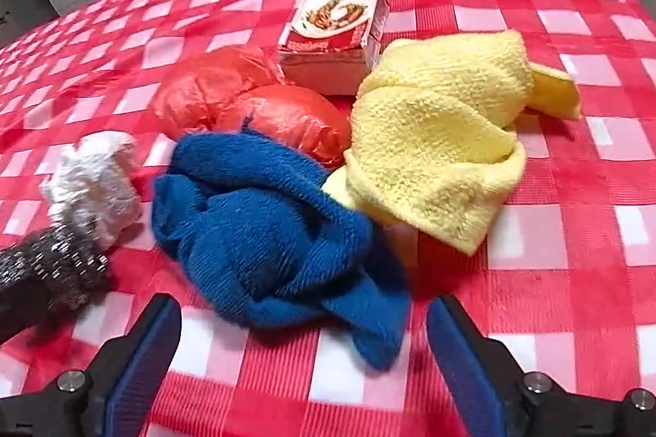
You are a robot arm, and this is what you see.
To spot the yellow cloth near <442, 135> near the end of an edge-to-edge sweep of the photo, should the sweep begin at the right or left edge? left
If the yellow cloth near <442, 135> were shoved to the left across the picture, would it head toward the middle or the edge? the middle
